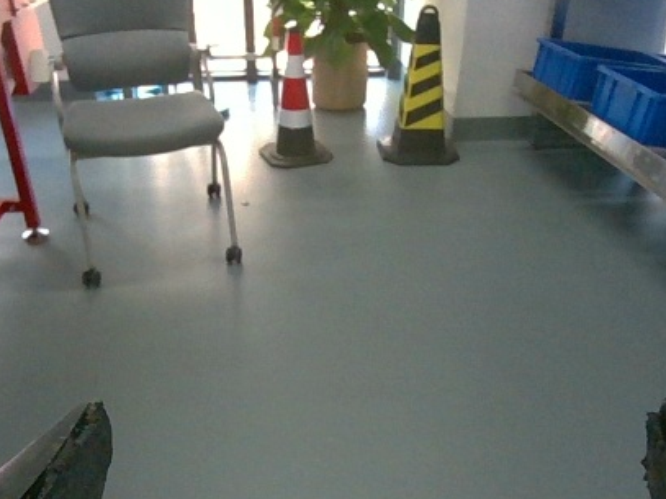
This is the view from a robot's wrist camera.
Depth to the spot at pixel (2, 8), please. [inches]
78.5 in
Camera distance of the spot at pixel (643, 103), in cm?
209.3 cm
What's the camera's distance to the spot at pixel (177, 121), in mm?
1930 mm
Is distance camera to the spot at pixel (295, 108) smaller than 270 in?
Yep
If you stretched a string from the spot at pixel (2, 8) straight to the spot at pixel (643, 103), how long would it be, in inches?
78.8 in
